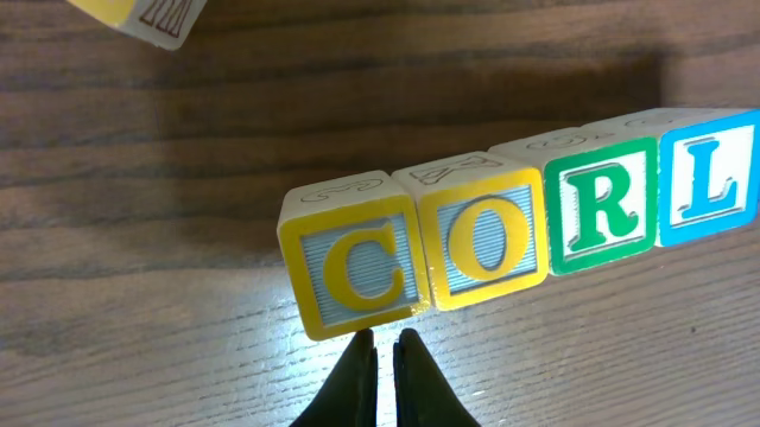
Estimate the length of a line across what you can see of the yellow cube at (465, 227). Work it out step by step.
True size: about 2.9 cm
Edges: (422, 241), (543, 205)
Size in the image = sqrt((543 - 422)^2 + (241 - 205)^2) = 126 px
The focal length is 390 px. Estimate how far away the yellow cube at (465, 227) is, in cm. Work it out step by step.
Depth = focal length * true size / size in the image = 390 * 2.9 / 126 = 9.0 cm
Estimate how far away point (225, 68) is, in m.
0.096
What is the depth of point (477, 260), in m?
0.089
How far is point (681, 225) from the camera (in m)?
0.098
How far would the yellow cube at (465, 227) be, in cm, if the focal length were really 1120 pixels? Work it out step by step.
Depth = focal length * true size / size in the image = 1120 * 2.9 / 126 = 25.8 cm
